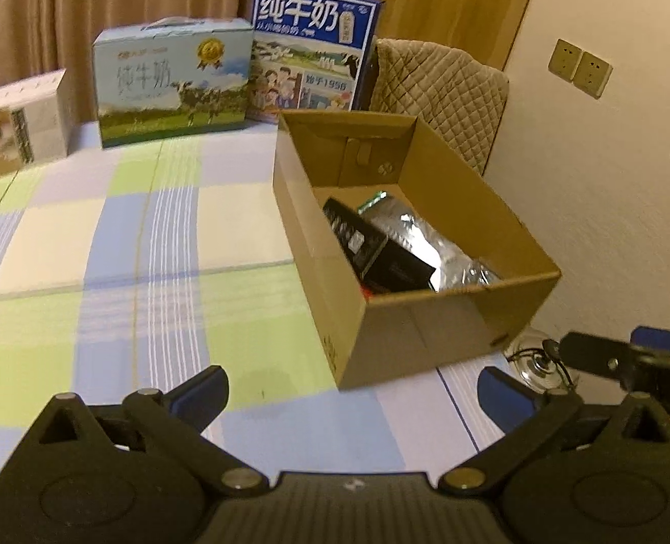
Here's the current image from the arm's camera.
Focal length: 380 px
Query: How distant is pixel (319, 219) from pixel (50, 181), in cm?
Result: roughly 50.9 cm
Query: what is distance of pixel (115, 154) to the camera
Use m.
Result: Around 0.576 m.
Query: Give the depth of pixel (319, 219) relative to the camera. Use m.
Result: The camera is 0.328 m from pixel (319, 219).
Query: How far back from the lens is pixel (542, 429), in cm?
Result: About 7.1 cm from the camera.
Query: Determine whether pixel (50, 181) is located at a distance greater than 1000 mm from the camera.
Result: no
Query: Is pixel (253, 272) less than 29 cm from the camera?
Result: no
